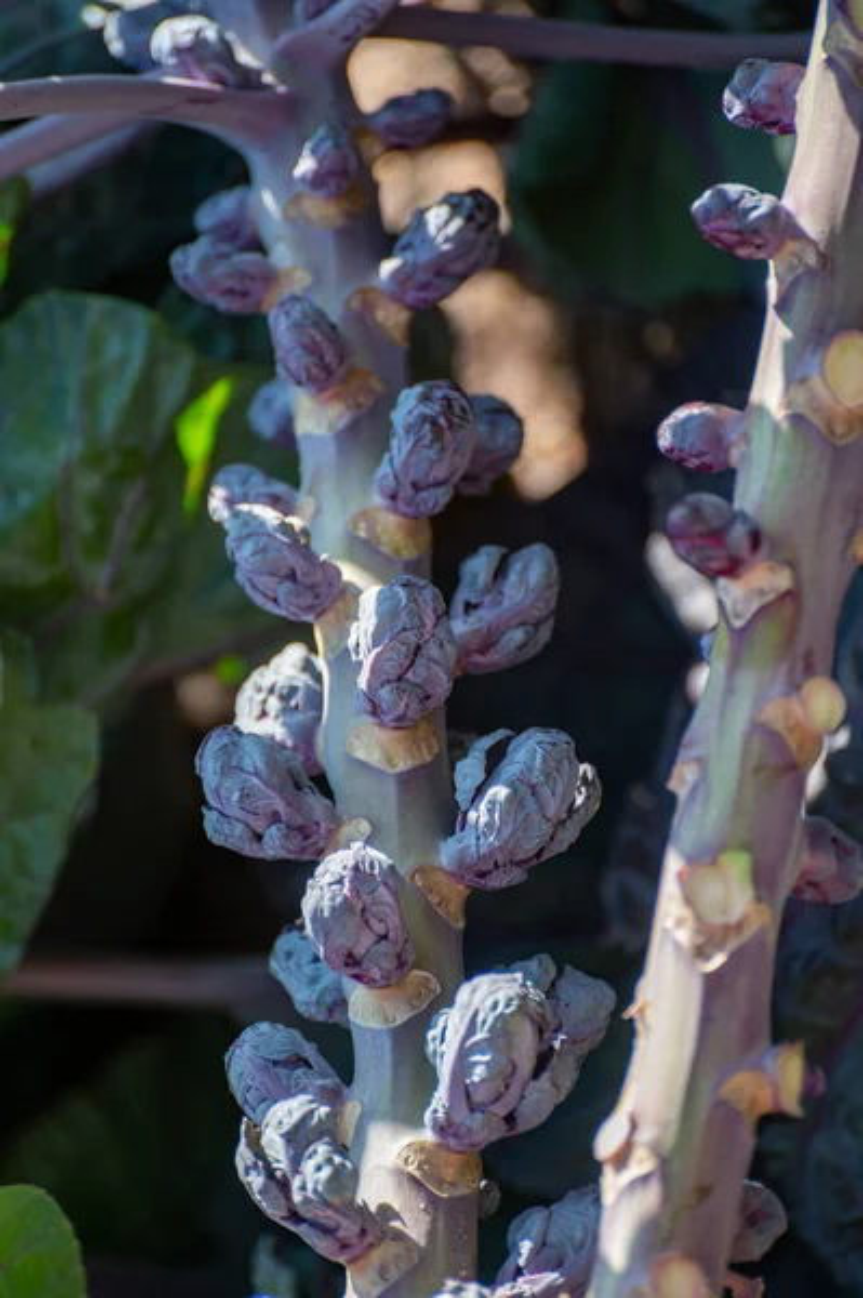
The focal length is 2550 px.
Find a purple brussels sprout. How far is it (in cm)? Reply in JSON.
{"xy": [511, 1052], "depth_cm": 49.0}
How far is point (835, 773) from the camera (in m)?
0.70
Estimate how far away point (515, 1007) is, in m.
0.49
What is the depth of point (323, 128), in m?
0.58
